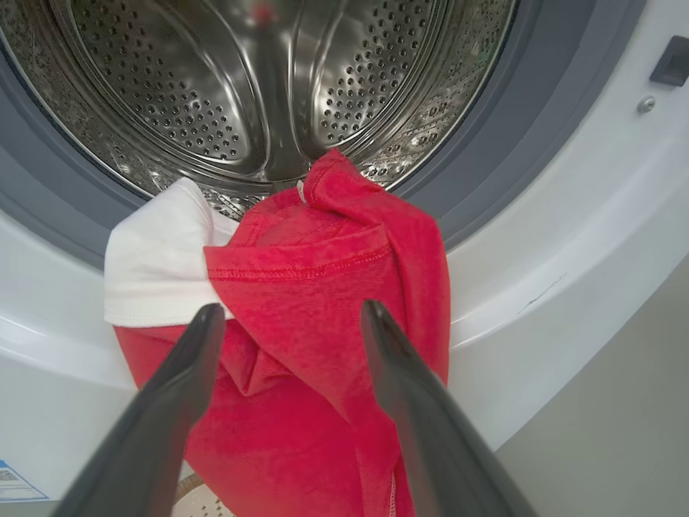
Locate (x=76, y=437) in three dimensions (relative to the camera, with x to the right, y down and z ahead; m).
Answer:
(-0.231, 0.155, 0.264)

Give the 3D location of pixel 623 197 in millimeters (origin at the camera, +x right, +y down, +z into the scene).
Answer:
(163, -35, 219)

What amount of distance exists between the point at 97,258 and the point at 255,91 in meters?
0.348

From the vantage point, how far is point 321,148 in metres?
0.504

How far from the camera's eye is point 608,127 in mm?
198

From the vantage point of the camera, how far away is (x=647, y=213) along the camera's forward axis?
0.705 ft

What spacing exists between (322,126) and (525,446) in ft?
1.506

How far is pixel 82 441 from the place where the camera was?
26.9 cm

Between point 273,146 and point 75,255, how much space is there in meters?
0.334

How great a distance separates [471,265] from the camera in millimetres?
244

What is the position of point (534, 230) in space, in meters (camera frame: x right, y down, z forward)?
(0.118, -0.017, 0.231)

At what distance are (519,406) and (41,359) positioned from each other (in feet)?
1.239

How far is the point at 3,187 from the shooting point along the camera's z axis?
0.177m

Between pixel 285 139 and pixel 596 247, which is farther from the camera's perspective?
pixel 285 139

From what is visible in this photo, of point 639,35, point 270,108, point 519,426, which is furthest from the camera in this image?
point 270,108

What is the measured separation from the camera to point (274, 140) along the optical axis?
49.1cm

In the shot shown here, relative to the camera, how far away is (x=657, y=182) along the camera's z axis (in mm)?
210

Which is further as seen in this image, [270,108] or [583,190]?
[270,108]

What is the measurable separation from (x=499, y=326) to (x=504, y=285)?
3.6cm

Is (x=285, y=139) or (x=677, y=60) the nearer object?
(x=677, y=60)

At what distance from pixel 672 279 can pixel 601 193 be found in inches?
3.09

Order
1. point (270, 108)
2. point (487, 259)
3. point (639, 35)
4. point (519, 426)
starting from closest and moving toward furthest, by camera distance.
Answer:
point (639, 35)
point (487, 259)
point (519, 426)
point (270, 108)

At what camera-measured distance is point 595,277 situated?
0.787 feet
